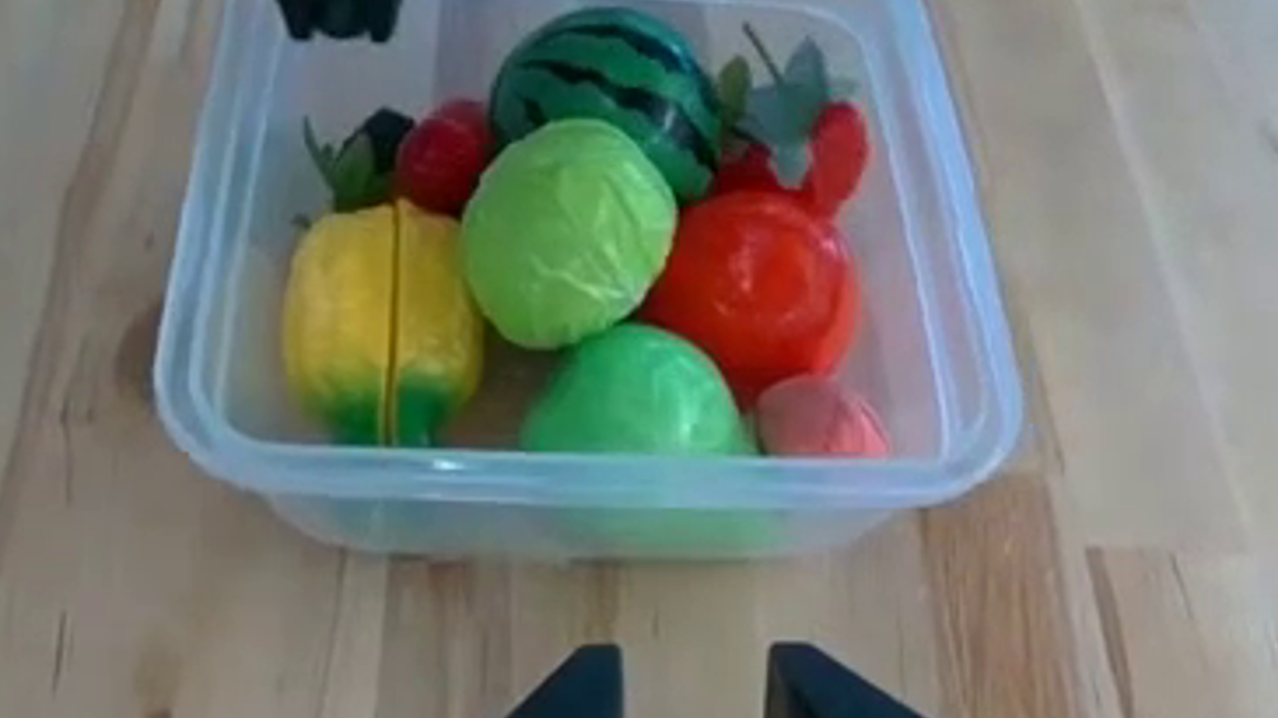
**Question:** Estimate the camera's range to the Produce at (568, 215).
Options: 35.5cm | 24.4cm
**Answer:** 24.4cm

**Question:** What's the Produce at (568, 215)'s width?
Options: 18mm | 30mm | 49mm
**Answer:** 49mm

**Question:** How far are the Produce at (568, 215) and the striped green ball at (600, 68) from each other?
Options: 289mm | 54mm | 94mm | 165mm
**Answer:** 54mm

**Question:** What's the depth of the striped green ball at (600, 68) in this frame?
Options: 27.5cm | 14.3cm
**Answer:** 27.5cm

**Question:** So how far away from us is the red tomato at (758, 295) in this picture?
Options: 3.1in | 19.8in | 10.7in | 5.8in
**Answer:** 10.7in

